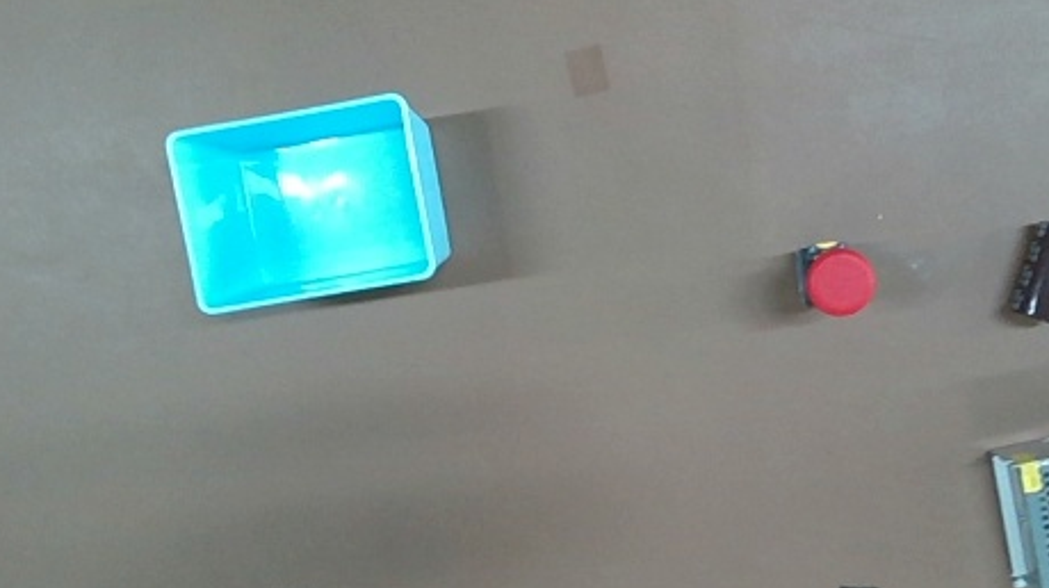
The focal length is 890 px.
Which one's further back, the red button or the light blue bin? the light blue bin
Confirm or deny: the red button is wider than 7 centimetres. Answer yes or no. no
